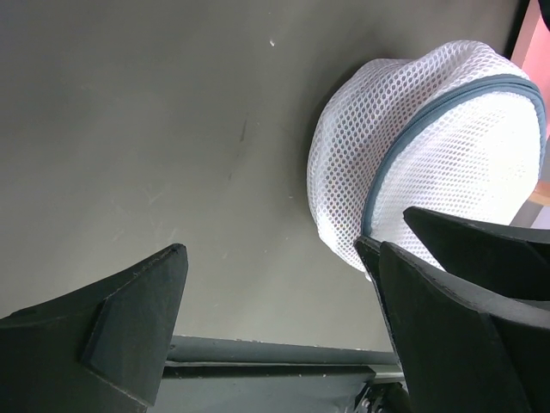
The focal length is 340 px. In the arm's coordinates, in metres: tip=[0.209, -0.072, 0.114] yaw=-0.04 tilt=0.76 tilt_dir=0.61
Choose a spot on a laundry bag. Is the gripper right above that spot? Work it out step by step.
Laundry bag: pixel (440, 132)
Spot straight below the gripper: (191, 183)
Gap right in the image ~ 0.119 m
Gap up in the image ~ 0.035 m
Image right, in the arm's axes = (cos(yaw), sin(yaw)) = (cos(-0.04), sin(-0.04)) = (0.999, -0.040)
Image up, in the arm's axes = (-sin(yaw), cos(yaw)) = (0.040, 0.999)
Move = gap right * image right + gap up * image up = 0.119 * (0.999, -0.040) + 0.035 * (0.040, 0.999) = (0.120, 0.030) m
Goal = tip + move = (0.209, -0.072) + (0.120, 0.030) = (0.329, -0.042) m
Length of the move = sqrt(0.120**2 + 0.030**2) = 0.124 m
Lined up (within 0.02 m)? 0.124 >= 0.02, so no
